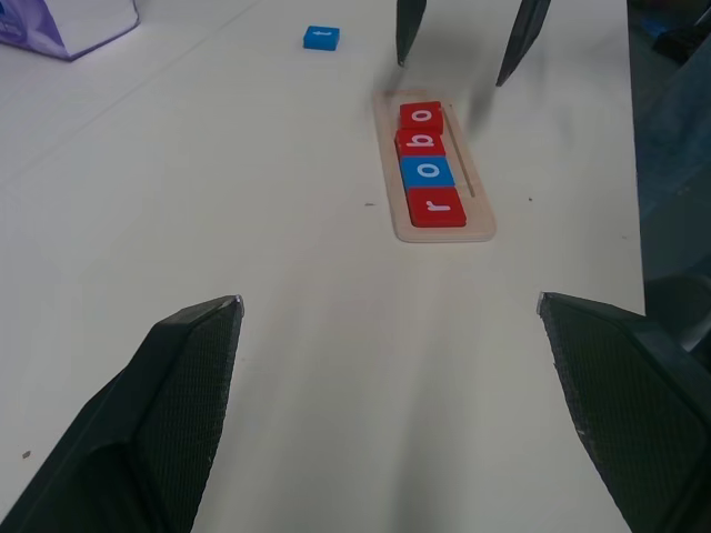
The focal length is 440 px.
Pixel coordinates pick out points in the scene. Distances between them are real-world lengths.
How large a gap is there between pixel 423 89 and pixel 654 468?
368 mm

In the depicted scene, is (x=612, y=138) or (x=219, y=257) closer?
(x=219, y=257)

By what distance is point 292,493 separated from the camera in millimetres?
171

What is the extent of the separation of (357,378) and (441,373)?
40mm

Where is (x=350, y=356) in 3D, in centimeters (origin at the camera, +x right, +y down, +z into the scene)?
(-0.3, 4.3, 21.3)

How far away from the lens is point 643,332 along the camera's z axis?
0.07 m

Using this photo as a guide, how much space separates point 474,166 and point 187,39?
13.42 inches

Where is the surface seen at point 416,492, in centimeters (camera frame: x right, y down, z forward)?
(2.3, 9.1, 17.5)

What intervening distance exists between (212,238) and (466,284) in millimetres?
151

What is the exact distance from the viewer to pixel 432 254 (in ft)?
0.84

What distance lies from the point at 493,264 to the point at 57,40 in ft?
1.47

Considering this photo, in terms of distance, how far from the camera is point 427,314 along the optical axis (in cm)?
23.0

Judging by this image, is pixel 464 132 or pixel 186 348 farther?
pixel 464 132

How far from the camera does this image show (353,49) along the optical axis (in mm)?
434

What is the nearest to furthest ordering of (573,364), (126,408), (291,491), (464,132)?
(126,408)
(573,364)
(291,491)
(464,132)

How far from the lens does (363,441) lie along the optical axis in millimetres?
187

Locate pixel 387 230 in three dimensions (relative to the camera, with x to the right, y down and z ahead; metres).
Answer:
(0.018, -0.023, 0.270)

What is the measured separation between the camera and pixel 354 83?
1.276 ft

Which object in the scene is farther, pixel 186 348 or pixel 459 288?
pixel 459 288

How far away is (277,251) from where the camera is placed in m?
0.26

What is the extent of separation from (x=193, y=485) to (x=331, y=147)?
285 mm

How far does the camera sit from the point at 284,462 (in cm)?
17.9

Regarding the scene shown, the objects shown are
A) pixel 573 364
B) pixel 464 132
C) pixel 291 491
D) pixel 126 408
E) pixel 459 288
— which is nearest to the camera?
pixel 126 408
